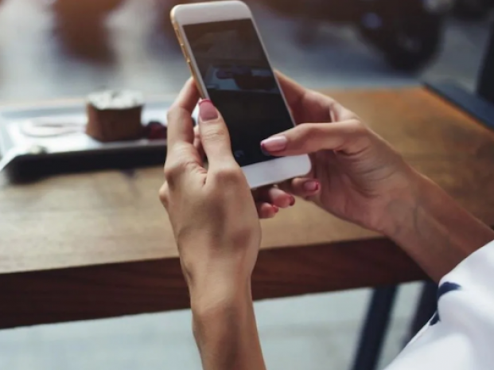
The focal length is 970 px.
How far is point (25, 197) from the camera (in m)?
1.05
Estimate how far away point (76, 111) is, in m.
1.24
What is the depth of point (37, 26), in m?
1.32
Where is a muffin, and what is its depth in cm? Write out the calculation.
Position in the image: (114, 115)
Opposite edges: (88, 117), (141, 114)
Apparent size = sqrt((141 - 88)^2 + (117 - 114)^2) = 53 px
Physical size: about 6.2 cm
Depth = focal length * physical size / apparent size = 970 * 6.2 / 53 = 113.5 cm
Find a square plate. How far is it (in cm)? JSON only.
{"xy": [69, 140], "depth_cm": 115.7}
